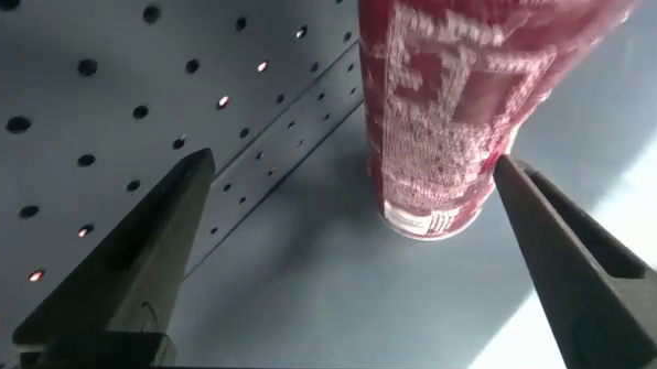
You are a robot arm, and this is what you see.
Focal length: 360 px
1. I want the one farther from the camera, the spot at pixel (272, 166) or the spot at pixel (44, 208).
The spot at pixel (272, 166).
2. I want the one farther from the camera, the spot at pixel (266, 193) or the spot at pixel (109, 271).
The spot at pixel (266, 193).
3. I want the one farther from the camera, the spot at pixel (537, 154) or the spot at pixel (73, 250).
The spot at pixel (537, 154).
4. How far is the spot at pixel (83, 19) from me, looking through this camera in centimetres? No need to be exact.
10 cm.
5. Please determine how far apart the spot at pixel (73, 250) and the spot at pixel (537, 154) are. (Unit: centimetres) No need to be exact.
25 cm.
